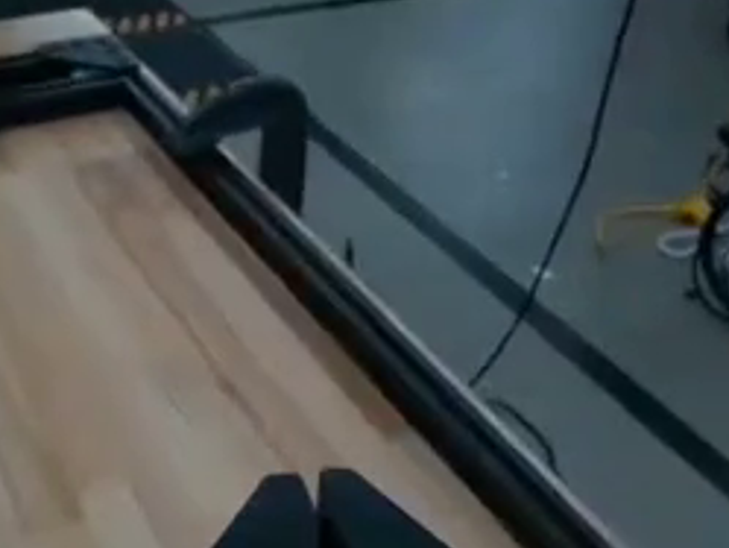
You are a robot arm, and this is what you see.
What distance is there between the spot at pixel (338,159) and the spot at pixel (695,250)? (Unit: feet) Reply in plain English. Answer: About 2.6 feet, straight-line.
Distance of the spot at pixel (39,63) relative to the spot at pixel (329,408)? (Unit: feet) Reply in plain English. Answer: Estimated: 1.2 feet.
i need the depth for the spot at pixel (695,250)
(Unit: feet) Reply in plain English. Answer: 7.1 feet, roughly.
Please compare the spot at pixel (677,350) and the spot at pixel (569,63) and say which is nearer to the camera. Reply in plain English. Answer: The spot at pixel (677,350).
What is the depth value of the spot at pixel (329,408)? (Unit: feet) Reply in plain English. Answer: The camera is 1.5 feet from the spot at pixel (329,408).
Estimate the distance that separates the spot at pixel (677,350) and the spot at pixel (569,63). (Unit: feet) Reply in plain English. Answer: Approximately 4.2 feet.
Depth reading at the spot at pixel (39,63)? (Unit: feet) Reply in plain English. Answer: Roughly 2.2 feet.
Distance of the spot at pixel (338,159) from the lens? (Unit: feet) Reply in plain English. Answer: About 7.7 feet from the camera.
